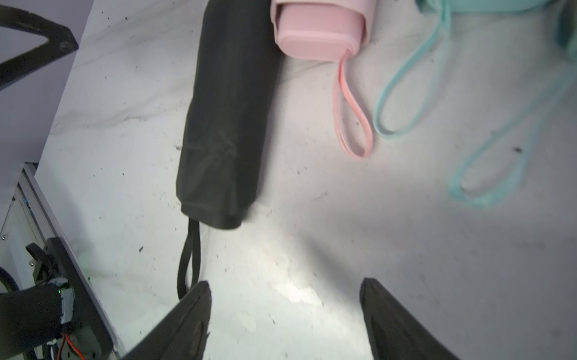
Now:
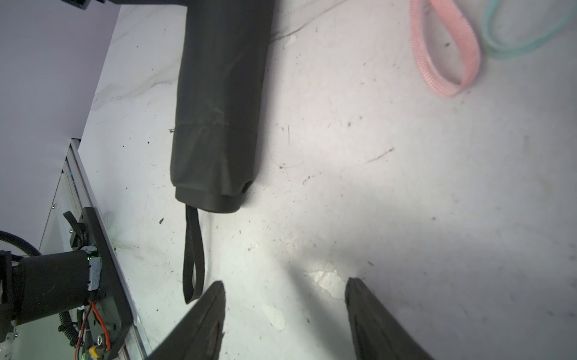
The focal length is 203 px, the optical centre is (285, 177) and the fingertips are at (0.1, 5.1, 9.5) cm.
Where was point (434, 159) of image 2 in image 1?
[352, 201]
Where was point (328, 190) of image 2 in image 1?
[285, 221]
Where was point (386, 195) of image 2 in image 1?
[324, 225]
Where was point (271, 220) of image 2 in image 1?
[243, 245]
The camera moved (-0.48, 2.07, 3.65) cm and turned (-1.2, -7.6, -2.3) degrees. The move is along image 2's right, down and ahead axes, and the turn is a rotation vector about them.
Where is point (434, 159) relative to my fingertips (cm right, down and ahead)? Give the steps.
In image 1: (352, 201)
Lens distortion: small
Without the rotation = (352, 201) rotated by (1.2, 7.6, 2.3) degrees = (382, 201)
Disparity in x = 382 - 434 = -52 px
Pixels from centre = 382 - 285 = 97 px
Depth = (focal length × move right - pixels from centre × move ahead) / disparity = (203 × (-0.48) - 97 × 3.65) / (-52) = (-97.44 - 354.05) / (-52) = -451.49 / (-52) = 8.7 cm
Right of the camera = (x - centre x) × depth / focal length = (434 - 285) × 8.7 / 203 = 6.4 cm
Down from the camera = (y - centre y) × depth / focal length = (159 - 177) × 8.7 / 203 = -0.8 cm
Offset = (right, down, depth) - fingertips = (6.4, -0.8, 8.7) - (0.1, 5.1, 9.5) = (6.3, -5.9, -0.8) cm
Is that point where the fingertips would close? no
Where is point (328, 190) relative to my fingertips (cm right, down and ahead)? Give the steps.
In image 1: (285, 221)
Lens distortion: small
Without the rotation = (285, 221) rotated by (1.2, 7.6, 2.3) degrees = (310, 217)
Disparity in y = 217 - 190 = 27 px
Pixels from centre = 217 - 177 = 40 px
Depth = (focal length × move down - pixels from centre × move ahead) / disparity = (203 × 2.07 - 40 × 3.65) / 27 = (420.21 - 146) / 27 = 274.21 / 27 = 10.2 cm
Right of the camera = (x - centre x) × depth / focal length = (328 - 285) × 10.2 / 203 = 2.2 cm
Down from the camera = (y - centre y) × depth / focal length = (190 - 177) × 10.2 / 203 = 0.7 cm
Offset = (right, down, depth) - fingertips = (2.2, 0.7, 10.2) - (0.1, 5.1, 9.5) = (2.1, -4.4, 0.7) cm
Is that point where the fingertips would close? no
